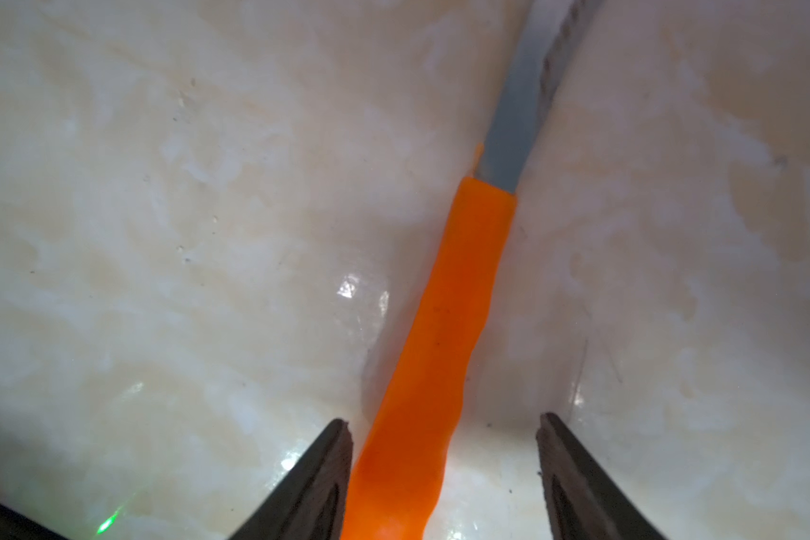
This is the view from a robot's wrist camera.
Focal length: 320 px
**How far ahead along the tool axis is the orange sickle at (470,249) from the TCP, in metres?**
0.015 m

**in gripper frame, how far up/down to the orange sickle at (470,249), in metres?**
0.051 m up

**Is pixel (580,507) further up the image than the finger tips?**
no

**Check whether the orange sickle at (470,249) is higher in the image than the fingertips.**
yes

